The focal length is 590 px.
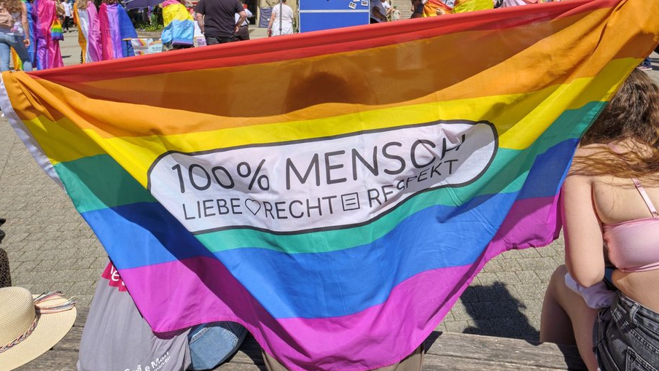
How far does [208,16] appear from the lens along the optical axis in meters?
11.2

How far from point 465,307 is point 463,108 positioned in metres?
1.82

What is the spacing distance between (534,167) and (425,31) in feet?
2.02

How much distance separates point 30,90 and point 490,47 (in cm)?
150

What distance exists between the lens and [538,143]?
2012mm

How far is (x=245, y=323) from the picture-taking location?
6.68 feet

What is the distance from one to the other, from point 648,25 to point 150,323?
1.87 m

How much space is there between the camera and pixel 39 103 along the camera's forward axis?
190 cm

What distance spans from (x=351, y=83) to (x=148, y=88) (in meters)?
0.65

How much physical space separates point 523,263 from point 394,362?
93.4 inches

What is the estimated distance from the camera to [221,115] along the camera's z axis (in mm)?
1877

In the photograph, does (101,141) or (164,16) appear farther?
(164,16)

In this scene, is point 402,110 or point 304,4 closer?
point 402,110

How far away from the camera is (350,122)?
74.6 inches

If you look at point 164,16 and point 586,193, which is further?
point 164,16

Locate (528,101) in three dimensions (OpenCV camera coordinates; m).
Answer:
(0.66, -0.28, 1.98)

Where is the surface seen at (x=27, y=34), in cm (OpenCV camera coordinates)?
(-493, -246, 937)

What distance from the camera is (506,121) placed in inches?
77.8

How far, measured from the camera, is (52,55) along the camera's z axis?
11.2m

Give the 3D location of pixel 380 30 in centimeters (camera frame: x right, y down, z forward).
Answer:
(16, -48, 183)

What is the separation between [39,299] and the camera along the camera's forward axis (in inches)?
94.6
